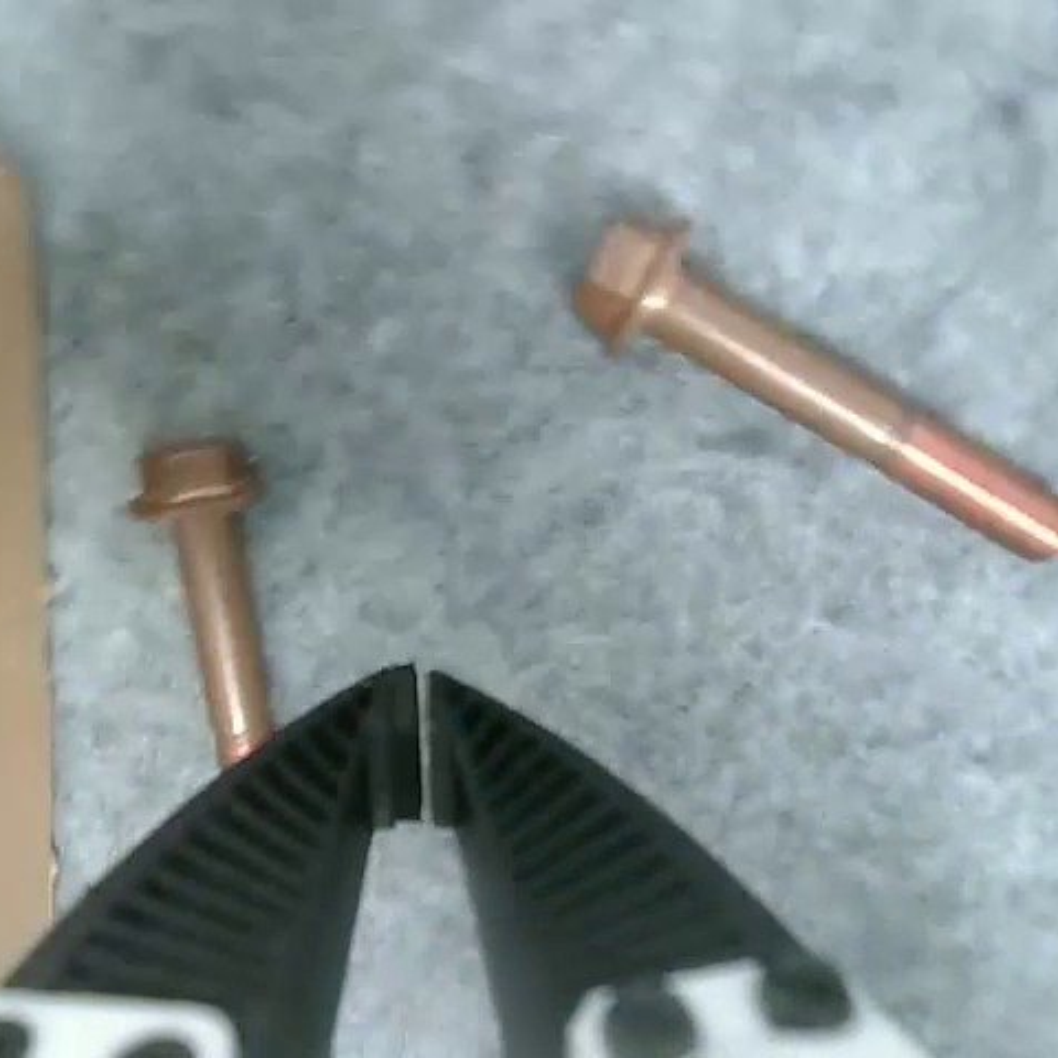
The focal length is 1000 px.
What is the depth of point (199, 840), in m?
0.093
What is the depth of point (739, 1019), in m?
0.073
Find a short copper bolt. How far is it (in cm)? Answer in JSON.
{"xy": [212, 594], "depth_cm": 14.5}
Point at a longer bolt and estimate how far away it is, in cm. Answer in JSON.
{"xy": [818, 389], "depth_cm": 12.1}
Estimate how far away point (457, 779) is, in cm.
11.2
